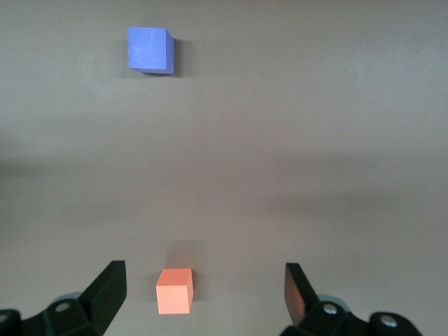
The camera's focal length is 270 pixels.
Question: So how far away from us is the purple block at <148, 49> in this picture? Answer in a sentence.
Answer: The estimated depth of the purple block at <148, 49> from the camera is 41.4 centimetres.

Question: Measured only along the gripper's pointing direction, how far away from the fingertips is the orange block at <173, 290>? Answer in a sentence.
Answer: The approach depth from the fingertips to the orange block at <173, 290> is about 33.0 centimetres.

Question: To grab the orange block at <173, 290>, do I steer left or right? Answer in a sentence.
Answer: Relative to the gripper, the orange block at <173, 290> is on the left.

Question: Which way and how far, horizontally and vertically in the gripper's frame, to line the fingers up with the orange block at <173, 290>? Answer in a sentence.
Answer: The sideways and vertical offset from the gripper's axis to the orange block at <173, 290> is 8.5 centimetres left and 21.1 centimetres down.

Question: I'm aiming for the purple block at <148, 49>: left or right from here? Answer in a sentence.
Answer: Relative to my fingers, the purple block at <148, 49> is on my left.

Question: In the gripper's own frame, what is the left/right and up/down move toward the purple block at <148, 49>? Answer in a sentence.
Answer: To center the purple block at <148, 49> on the tool axis, the gripper moves 10.5 centimetres left and 21.3 centimetres up.

